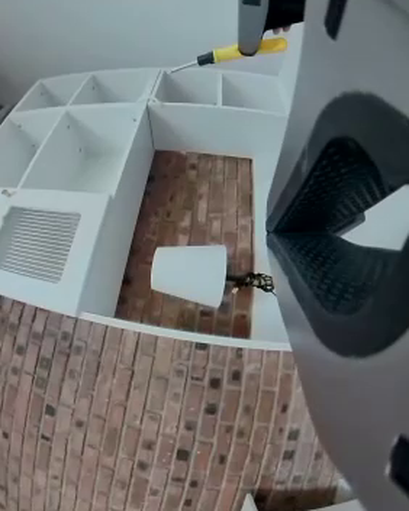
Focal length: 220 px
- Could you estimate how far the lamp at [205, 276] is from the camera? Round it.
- 50 centimetres
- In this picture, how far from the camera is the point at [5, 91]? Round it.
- 92 centimetres
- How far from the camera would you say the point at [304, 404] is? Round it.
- 67 centimetres
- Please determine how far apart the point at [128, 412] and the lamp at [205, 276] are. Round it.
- 53 centimetres
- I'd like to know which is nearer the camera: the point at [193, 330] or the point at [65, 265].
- the point at [65, 265]
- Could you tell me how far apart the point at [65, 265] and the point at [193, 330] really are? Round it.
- 46 centimetres
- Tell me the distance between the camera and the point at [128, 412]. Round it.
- 61 centimetres
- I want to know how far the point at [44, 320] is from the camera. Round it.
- 66 centimetres
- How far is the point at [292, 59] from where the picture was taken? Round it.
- 62 centimetres
